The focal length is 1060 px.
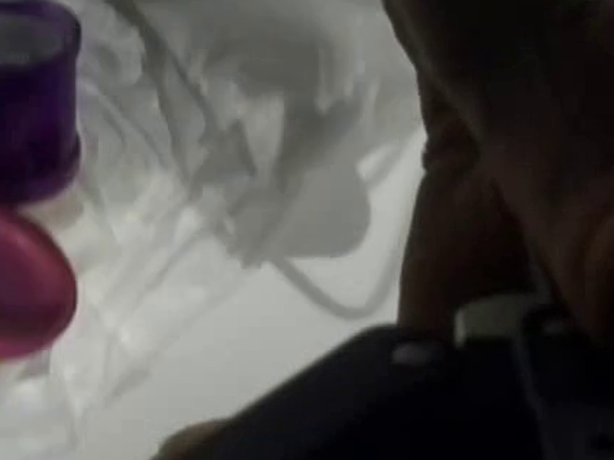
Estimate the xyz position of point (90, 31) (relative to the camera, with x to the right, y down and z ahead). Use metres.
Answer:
(-0.070, -0.065, 0.349)

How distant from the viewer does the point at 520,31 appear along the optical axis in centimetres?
13.7

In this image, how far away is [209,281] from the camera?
428 mm

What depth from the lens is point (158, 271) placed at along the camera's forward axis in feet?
1.371

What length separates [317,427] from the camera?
0.359ft

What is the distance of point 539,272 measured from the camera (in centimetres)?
13.7

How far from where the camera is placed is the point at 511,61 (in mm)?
137

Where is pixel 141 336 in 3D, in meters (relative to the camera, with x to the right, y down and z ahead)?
(-0.065, 0.042, 0.440)

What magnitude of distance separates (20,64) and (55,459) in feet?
0.826

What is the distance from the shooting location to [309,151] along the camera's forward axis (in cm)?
38.5

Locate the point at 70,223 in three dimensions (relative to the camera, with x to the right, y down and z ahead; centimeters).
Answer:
(-8.4, -0.3, 39.2)

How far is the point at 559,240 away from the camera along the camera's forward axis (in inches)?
4.96

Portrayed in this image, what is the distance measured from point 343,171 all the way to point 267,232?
0.052m

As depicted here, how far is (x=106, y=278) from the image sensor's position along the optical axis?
41.2 centimetres

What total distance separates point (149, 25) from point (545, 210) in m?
0.242
